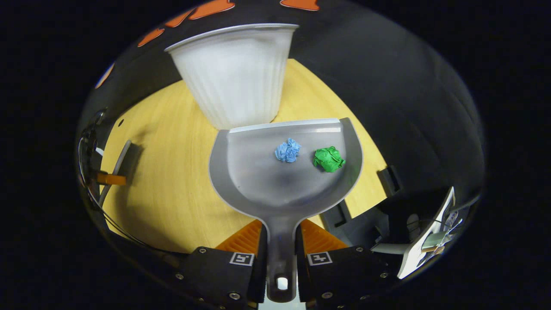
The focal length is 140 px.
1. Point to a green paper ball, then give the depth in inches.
328,159, 6.0 inches
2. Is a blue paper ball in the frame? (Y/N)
Y
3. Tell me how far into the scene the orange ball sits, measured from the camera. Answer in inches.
not in this picture
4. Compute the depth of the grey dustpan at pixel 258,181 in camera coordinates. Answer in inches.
roughly 6.8 inches
